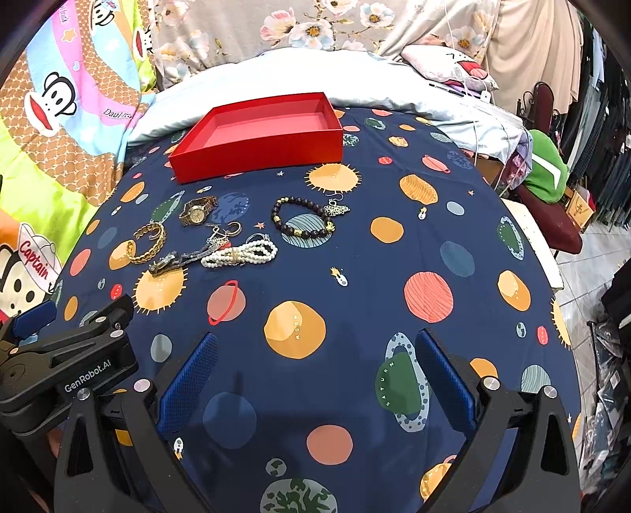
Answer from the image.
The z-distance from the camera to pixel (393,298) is 19 cm.
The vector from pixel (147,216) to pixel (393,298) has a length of 32 cm.
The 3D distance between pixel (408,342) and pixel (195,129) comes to 45 cm.
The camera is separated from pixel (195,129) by 34 cm.
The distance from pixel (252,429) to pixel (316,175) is 28 cm.
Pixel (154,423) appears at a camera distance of 5 cm.
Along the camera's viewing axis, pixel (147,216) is 28 cm out.
